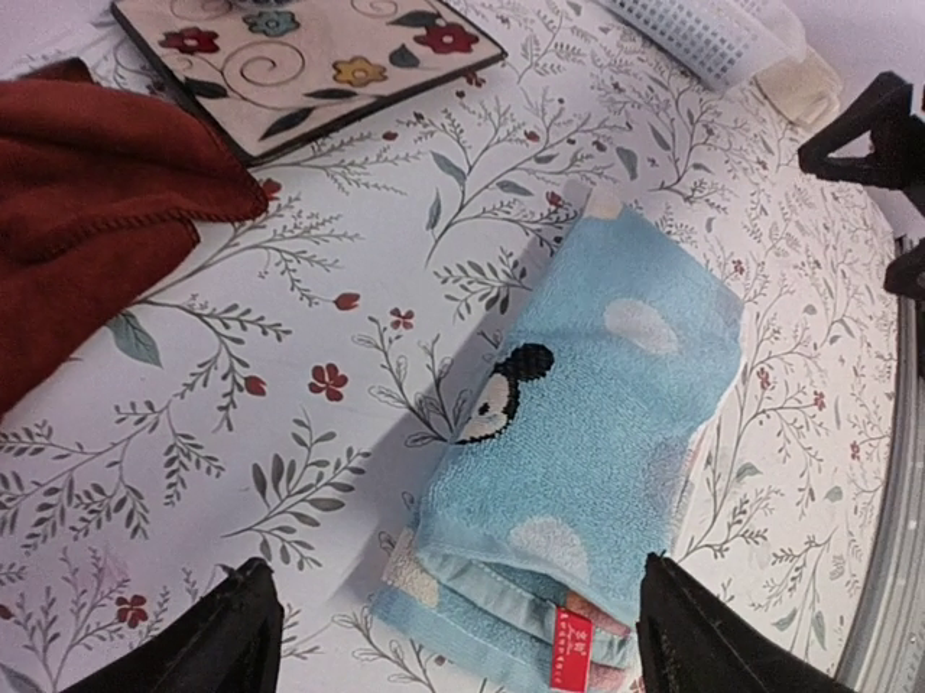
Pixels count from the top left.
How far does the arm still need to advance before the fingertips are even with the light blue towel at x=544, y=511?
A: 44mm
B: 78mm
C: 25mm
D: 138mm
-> B
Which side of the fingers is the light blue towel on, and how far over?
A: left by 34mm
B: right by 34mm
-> B
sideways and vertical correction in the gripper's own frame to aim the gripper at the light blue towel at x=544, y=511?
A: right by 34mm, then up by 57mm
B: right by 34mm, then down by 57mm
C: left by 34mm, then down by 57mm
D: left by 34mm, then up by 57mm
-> B
